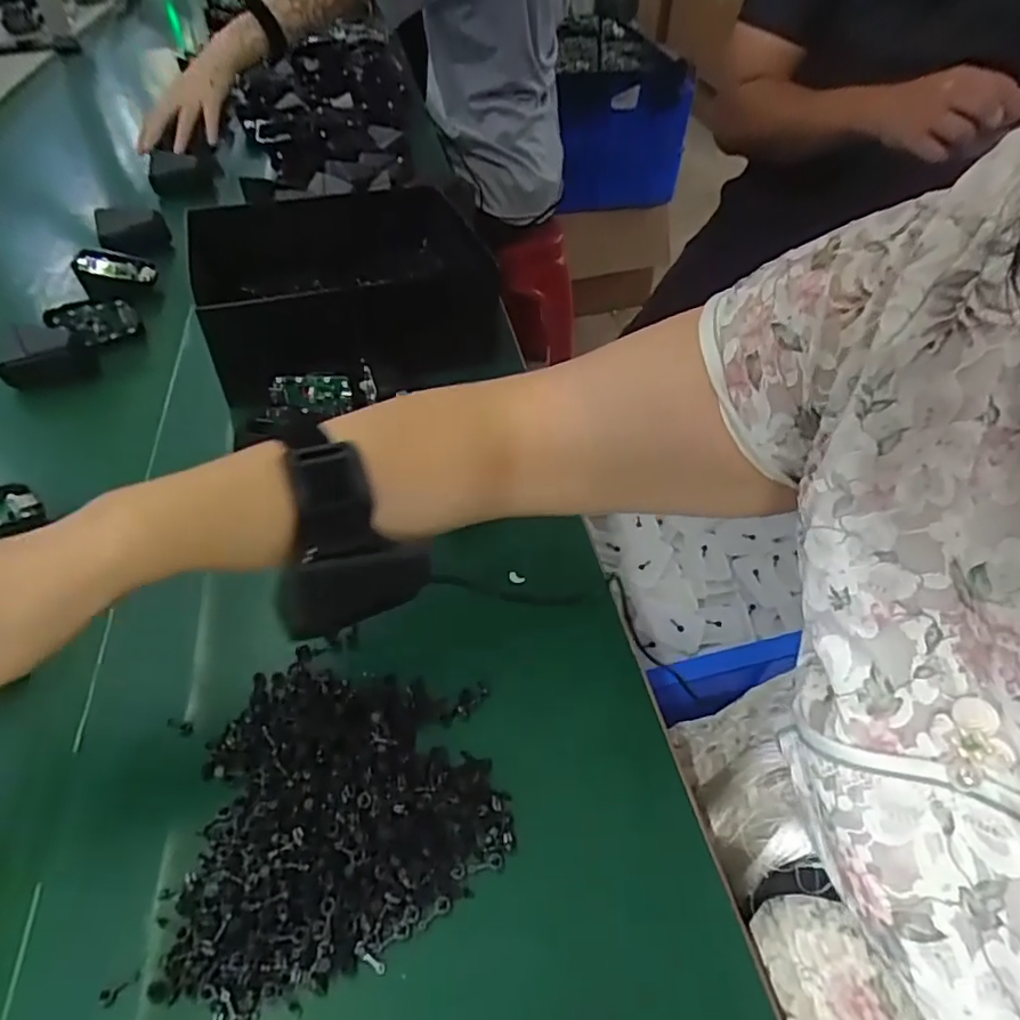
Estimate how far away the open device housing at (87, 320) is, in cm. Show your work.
Endpoints: (45, 325), (142, 322)
Physical size ≈ 8.4 cm
Size in the image = √((142 - 45)² + (325 - 322)²) = 97 px
Focal length ≈ 640 px
Depth = focal length · physical size / size in the image = 640 · 8.4 / 97 = 55.4 cm
